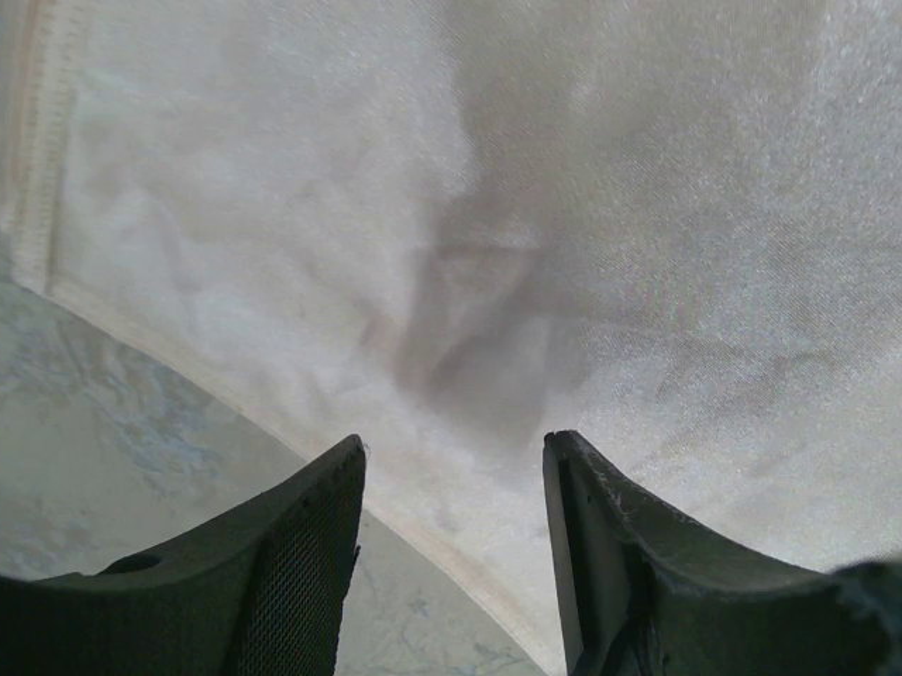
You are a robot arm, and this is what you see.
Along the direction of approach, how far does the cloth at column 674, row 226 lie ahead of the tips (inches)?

0.9

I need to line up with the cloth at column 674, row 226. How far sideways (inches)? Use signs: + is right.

1.8

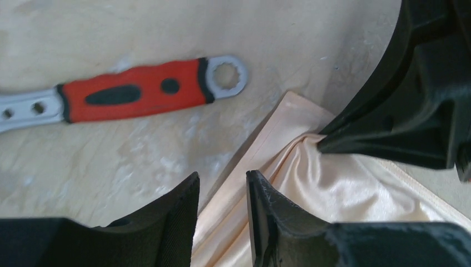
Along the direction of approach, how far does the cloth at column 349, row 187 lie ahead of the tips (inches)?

0.7

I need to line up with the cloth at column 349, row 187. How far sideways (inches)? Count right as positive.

3.8

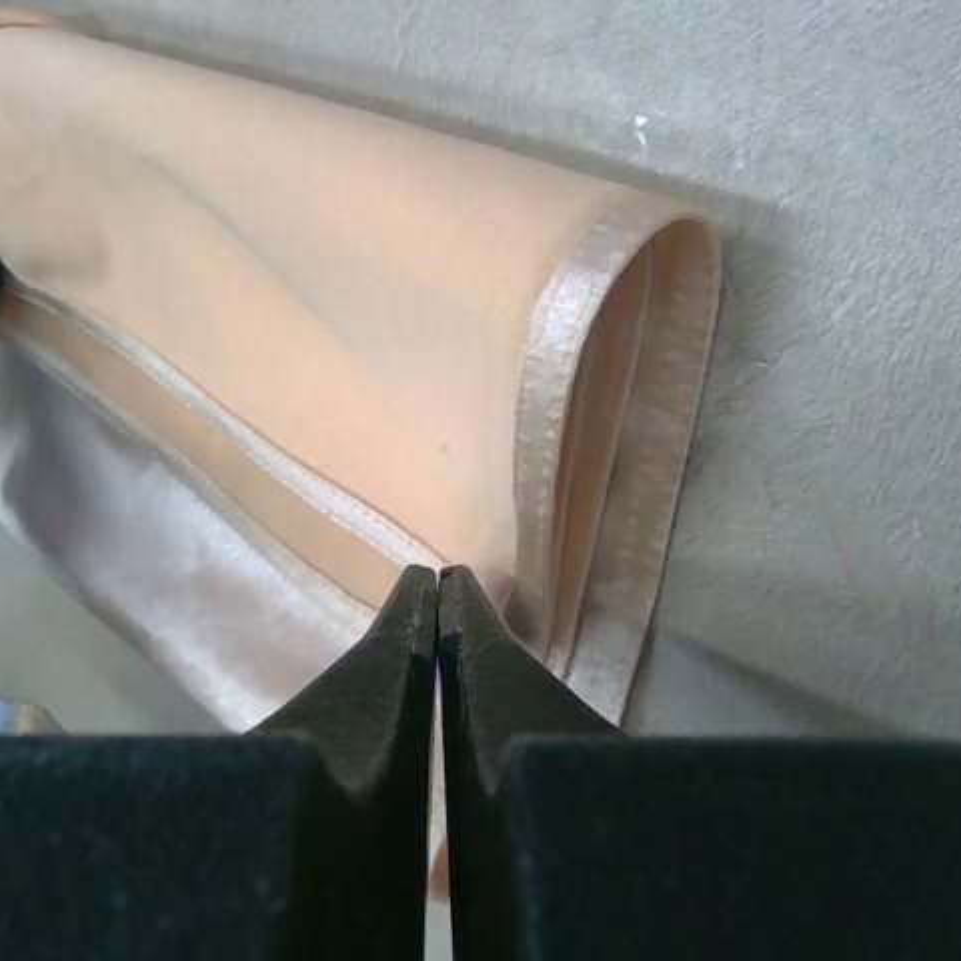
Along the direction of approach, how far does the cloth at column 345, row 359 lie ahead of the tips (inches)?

1.7

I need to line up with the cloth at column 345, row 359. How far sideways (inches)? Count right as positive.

-0.7

